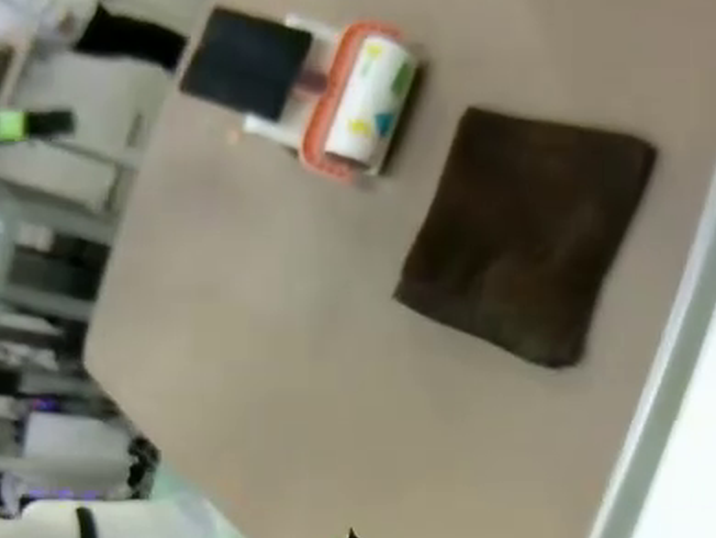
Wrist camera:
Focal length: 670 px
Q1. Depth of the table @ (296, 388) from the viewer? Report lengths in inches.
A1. Somewhere near 22.3 inches.

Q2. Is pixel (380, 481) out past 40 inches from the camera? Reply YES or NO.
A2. NO

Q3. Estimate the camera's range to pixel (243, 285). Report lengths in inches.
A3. It's about 25.8 inches away.

